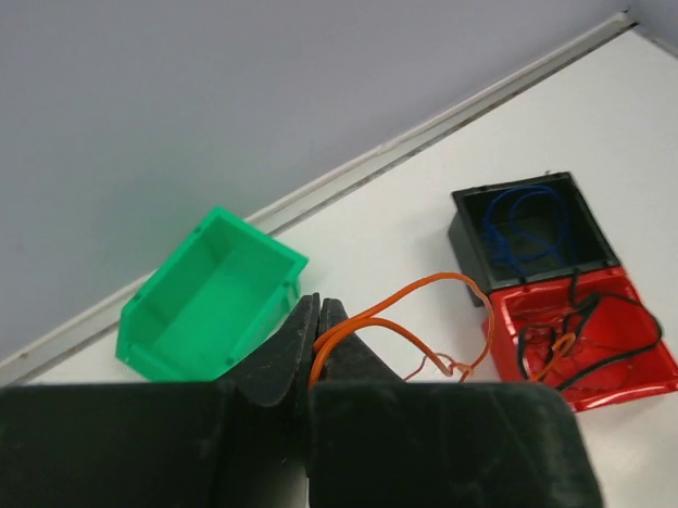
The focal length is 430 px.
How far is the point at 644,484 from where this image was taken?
0.40m

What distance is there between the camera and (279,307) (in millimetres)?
422

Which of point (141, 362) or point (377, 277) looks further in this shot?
point (377, 277)

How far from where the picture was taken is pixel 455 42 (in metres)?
0.52

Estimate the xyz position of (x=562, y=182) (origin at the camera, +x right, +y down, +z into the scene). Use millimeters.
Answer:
(254, -81, 481)

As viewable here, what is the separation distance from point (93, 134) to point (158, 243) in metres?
0.17

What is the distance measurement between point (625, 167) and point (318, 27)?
0.46 meters

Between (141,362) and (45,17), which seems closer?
(45,17)

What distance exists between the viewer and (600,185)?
561mm

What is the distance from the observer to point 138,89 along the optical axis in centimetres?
32.6

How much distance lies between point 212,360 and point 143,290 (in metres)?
0.10

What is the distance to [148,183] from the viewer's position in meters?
0.41

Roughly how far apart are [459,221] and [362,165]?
0.580ft

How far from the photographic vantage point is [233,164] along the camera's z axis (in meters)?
0.45

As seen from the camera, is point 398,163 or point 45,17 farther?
point 398,163

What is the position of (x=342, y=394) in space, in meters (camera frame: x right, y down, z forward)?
(0.000, 0.011, 0.033)

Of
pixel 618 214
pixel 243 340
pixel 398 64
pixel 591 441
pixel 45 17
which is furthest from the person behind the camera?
pixel 618 214

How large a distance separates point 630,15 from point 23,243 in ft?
3.15

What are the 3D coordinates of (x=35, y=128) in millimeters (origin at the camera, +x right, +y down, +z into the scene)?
(-217, -90, 302)

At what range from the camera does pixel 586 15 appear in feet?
2.21

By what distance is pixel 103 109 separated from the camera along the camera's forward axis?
12.67 inches

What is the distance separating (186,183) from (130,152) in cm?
7.4

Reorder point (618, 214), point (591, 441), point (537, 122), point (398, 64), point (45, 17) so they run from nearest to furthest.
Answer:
1. point (45, 17)
2. point (591, 441)
3. point (398, 64)
4. point (618, 214)
5. point (537, 122)
